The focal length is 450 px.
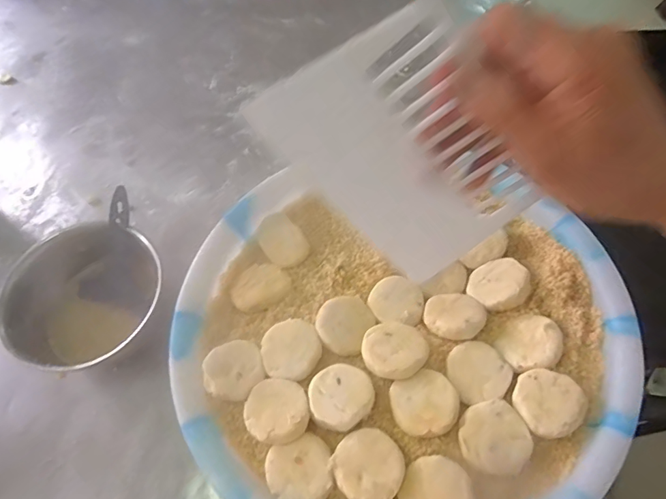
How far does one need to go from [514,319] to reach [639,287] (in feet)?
0.698

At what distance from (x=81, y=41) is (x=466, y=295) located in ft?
2.756

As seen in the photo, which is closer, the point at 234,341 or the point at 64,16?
the point at 234,341

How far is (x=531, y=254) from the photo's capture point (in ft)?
1.524

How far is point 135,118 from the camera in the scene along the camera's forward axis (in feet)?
2.461

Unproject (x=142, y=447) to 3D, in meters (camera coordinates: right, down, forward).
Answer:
(-0.218, 0.228, 0.499)

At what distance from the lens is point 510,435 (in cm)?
35.1

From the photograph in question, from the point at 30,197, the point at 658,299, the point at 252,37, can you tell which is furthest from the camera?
the point at 252,37

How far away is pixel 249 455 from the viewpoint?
15.00 inches

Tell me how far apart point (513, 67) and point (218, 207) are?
0.473m

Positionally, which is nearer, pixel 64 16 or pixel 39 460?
pixel 39 460

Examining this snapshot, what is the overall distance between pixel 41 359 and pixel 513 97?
0.542 metres

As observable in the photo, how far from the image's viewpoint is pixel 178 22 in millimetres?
855

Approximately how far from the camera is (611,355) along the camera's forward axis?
37.7 cm

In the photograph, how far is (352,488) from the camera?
0.341m

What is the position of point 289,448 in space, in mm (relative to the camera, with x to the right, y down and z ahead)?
(-37, 169, 369)

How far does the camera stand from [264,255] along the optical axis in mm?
483

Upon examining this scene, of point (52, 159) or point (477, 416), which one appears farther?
point (52, 159)

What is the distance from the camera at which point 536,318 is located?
41.0 centimetres

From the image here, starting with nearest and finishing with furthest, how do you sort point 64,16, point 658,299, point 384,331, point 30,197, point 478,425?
1. point 478,425
2. point 384,331
3. point 658,299
4. point 30,197
5. point 64,16

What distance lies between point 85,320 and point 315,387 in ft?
1.063

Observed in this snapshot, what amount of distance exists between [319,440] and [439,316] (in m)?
0.157

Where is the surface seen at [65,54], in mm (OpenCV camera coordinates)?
(-486, -353, 844)
